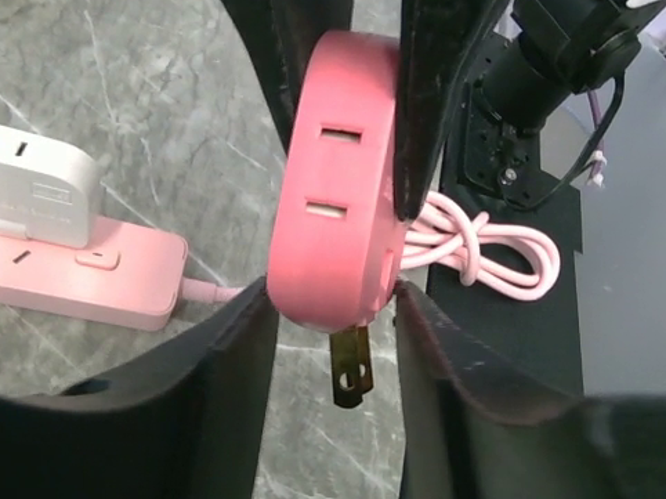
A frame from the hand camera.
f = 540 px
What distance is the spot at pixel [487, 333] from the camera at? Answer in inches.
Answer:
13.3 inches
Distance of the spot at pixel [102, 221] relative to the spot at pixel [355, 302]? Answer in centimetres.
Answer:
20.5 centimetres
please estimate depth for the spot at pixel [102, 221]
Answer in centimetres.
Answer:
26.0 centimetres
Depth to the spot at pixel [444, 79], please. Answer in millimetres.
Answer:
80 millimetres
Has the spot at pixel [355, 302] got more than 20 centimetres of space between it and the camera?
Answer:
No
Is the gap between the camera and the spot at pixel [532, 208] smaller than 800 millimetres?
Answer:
Yes
